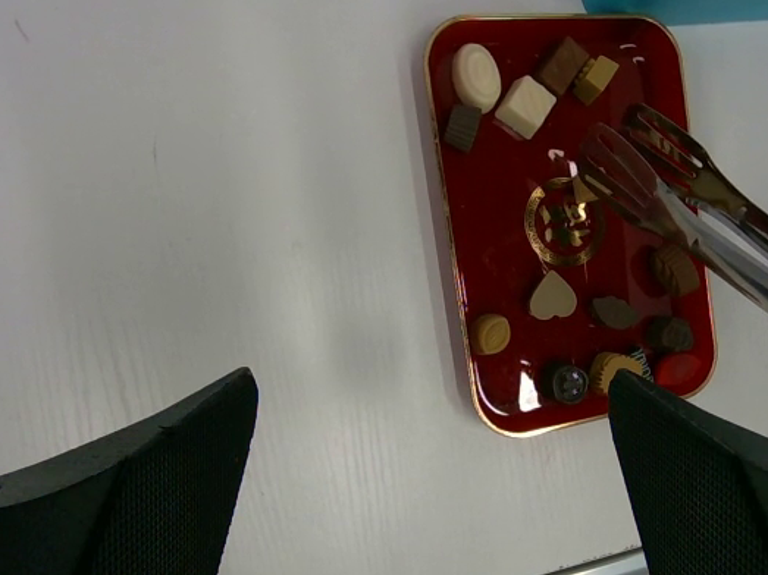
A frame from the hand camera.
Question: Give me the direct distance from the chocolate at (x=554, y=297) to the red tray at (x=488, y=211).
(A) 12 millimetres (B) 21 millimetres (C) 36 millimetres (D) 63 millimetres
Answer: D

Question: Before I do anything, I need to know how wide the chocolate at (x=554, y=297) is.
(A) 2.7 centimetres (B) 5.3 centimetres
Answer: A

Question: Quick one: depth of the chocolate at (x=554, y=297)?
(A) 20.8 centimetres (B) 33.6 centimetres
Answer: B

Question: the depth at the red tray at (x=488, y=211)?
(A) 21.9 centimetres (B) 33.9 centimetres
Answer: B

